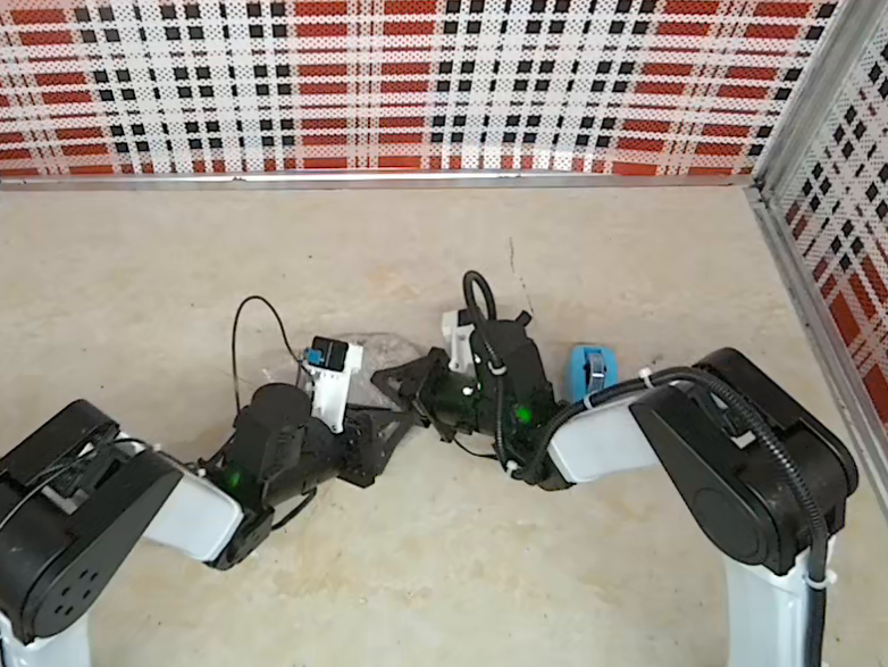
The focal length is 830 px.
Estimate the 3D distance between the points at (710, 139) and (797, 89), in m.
0.13
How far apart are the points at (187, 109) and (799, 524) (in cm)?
92.7
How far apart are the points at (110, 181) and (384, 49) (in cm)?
47.8
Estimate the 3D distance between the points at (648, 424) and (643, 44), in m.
0.70
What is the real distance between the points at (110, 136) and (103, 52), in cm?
15.3
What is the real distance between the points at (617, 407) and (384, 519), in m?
0.35
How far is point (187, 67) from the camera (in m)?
1.15
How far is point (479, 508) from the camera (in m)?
0.92
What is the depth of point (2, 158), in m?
1.25
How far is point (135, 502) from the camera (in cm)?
51.5
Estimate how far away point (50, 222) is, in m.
1.23
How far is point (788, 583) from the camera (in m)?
0.55
